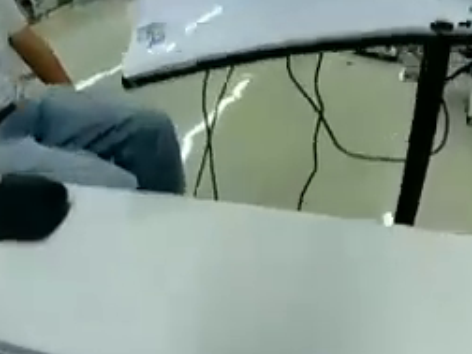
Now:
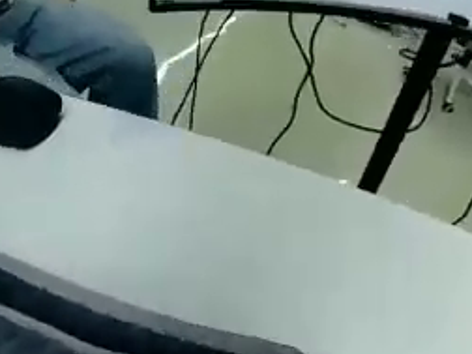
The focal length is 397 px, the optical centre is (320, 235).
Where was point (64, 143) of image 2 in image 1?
[76, 230]
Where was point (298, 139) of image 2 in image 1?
[324, 184]
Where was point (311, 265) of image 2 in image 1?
[343, 314]
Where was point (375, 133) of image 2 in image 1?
[399, 163]
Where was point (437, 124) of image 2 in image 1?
[464, 141]
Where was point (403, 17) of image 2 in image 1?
[389, 38]
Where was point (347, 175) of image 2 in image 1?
[384, 210]
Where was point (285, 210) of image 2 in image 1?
[308, 262]
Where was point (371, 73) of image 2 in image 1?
[385, 105]
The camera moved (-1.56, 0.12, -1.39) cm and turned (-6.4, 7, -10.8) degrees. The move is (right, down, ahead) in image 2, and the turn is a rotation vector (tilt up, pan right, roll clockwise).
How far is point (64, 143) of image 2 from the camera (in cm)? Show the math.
Match in image 1: (76, 230)
Lens distortion: too large to triangulate
Estimated depth ≈ 24.8 cm
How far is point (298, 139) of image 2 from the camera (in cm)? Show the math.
Match in image 1: (324, 184)
Lens distortion: small
Without the rotation = (324, 184) rotated by (6.4, -7, 10.8) degrees = (289, 135)
Disparity in x = 289 - 298 = -9 px, too small to triangulate
Estimated depth ≈ 140.6 cm
